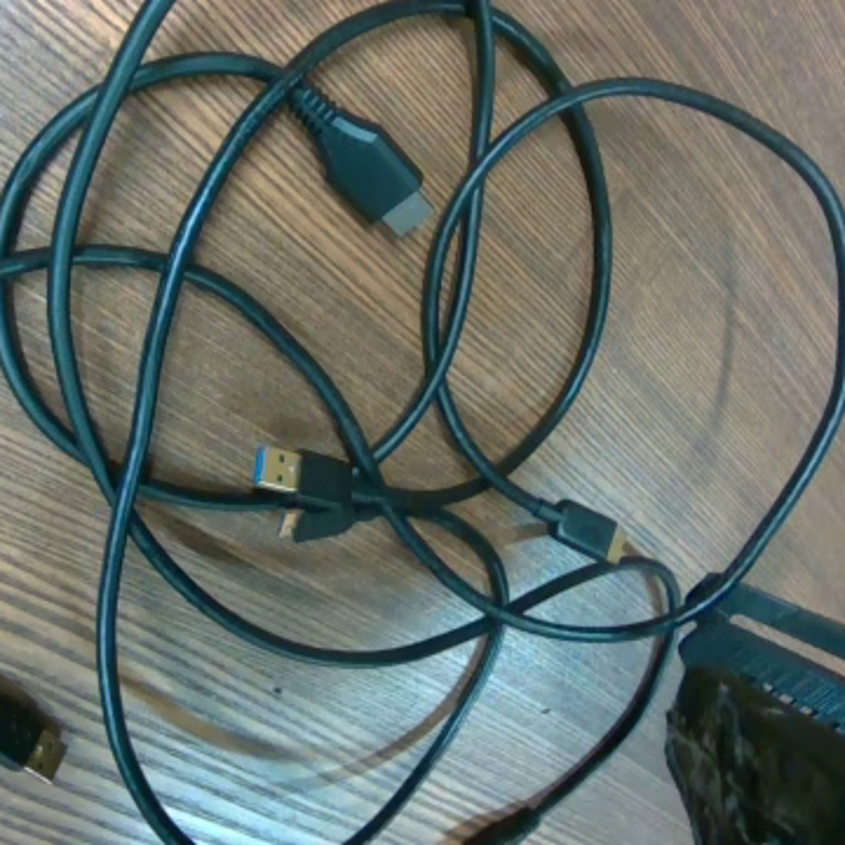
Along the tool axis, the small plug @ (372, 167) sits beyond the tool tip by 156 millimetres.
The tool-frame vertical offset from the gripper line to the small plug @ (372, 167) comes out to 42 millimetres up.
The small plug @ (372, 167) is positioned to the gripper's right.
